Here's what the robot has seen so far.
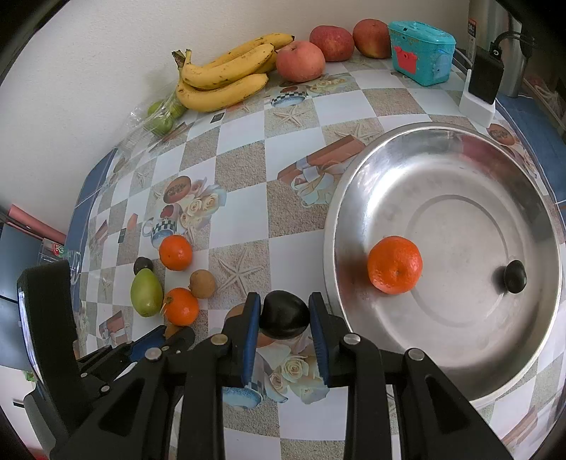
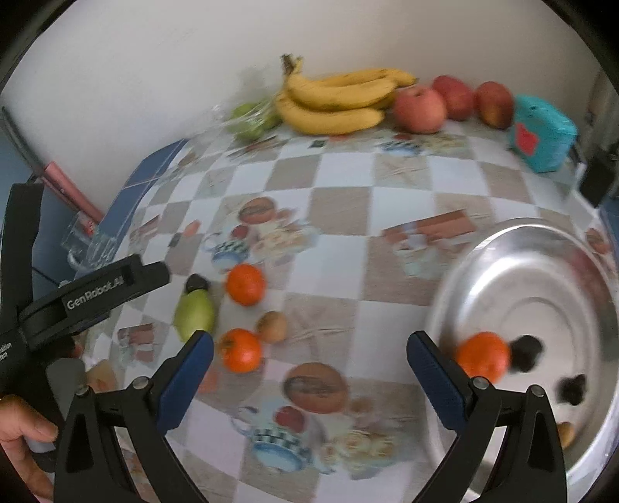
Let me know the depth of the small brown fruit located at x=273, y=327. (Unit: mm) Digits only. 180
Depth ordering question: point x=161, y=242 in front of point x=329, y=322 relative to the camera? No.
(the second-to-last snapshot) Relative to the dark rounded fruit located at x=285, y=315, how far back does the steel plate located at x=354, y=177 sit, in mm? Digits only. 43
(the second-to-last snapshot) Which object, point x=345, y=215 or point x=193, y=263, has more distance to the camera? point x=193, y=263
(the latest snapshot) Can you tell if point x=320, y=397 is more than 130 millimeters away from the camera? Yes.
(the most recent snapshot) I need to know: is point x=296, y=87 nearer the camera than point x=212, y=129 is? Yes.
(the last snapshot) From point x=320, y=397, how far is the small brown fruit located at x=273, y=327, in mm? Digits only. 67
